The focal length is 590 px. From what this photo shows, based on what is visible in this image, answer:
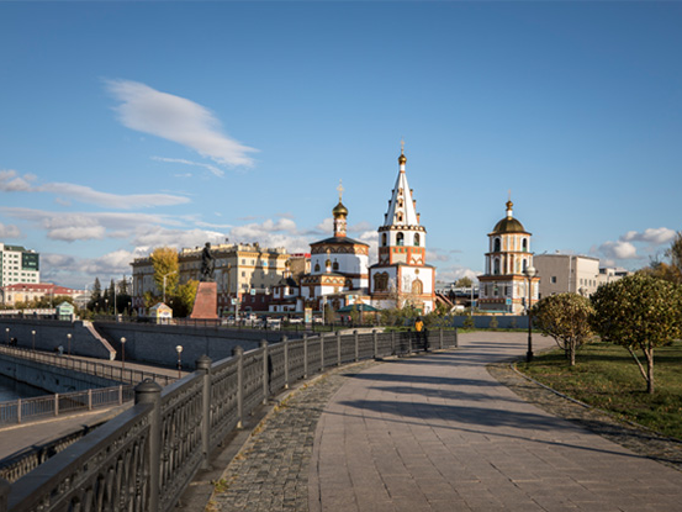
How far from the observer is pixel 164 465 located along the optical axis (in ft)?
16.9

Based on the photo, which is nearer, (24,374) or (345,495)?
(345,495)

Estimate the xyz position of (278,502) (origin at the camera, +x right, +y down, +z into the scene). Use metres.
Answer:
(-0.66, 2.58, 6.17)

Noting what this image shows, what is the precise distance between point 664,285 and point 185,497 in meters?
13.0

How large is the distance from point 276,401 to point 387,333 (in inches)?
530

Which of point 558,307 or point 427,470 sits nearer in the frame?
point 427,470

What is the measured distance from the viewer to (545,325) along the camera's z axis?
2370 cm

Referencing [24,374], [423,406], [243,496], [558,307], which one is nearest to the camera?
[243,496]

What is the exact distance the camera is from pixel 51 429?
1016 inches

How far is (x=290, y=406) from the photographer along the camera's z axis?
12.3 metres

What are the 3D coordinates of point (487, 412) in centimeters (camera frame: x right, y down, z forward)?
(296, 316, 1184)

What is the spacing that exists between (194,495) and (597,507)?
4186 mm

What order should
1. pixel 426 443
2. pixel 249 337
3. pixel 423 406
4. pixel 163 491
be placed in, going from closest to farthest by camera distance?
pixel 163 491 < pixel 426 443 < pixel 423 406 < pixel 249 337

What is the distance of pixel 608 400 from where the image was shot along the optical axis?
44.3ft

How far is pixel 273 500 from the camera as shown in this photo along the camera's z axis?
6.25 m

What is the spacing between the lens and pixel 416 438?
9.39m

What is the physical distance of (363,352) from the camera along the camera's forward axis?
23.1m

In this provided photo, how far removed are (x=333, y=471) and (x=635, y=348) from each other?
419 inches

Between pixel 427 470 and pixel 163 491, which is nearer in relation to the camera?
pixel 163 491

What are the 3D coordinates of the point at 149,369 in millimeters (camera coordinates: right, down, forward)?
(-16298, 9695, 50408)

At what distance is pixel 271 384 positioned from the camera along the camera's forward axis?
42.1ft

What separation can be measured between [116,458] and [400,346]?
23582 millimetres

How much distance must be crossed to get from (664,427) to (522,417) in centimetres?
240
